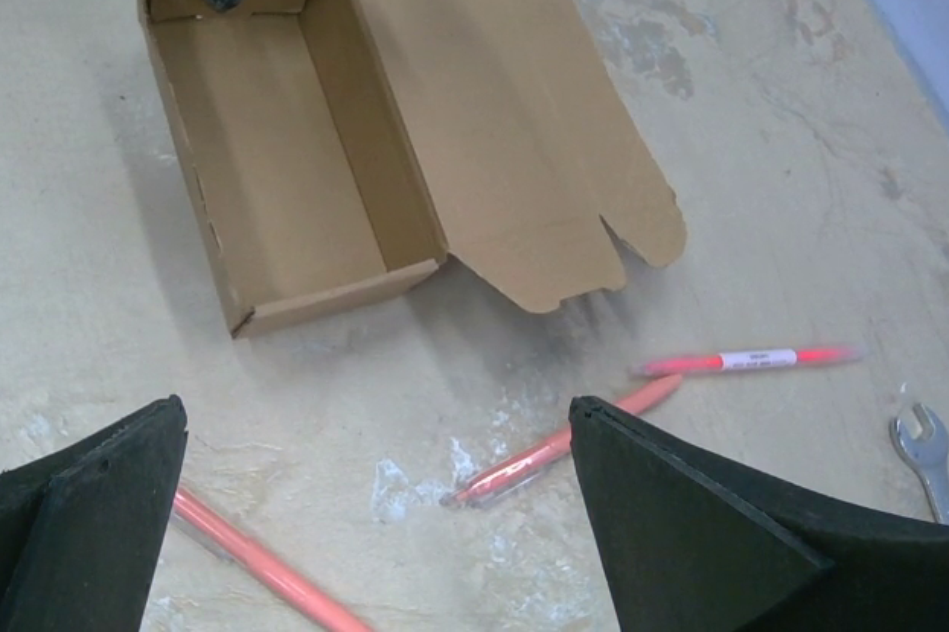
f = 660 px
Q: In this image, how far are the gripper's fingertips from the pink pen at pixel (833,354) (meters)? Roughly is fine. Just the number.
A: 0.36
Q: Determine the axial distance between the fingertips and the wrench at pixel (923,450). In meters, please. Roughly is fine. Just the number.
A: 0.10
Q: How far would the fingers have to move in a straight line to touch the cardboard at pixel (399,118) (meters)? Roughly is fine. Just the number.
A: 0.21
